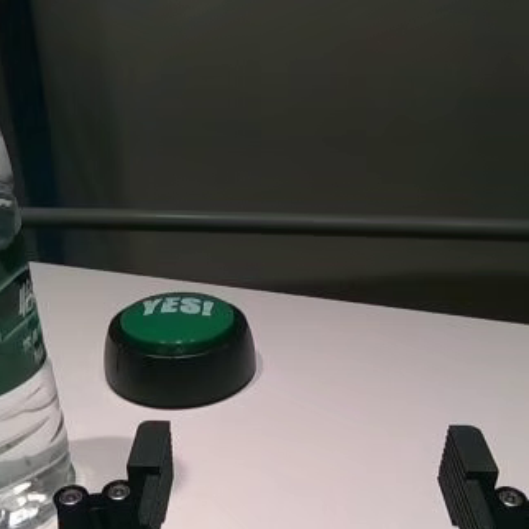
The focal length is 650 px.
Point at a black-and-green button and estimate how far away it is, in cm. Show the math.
Position in the image: (179, 347)
Opposite edges: (105, 349), (253, 349)
Apparent span = 253 − 105 = 148 px
True span ≈ 8.1 cm
Distance from the camera = focal length × true span ÷ apparent span = 650 × 8.1 ÷ 148 = 35.6 cm
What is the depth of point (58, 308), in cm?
45.4
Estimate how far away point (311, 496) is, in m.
0.290
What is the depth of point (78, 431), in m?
0.333
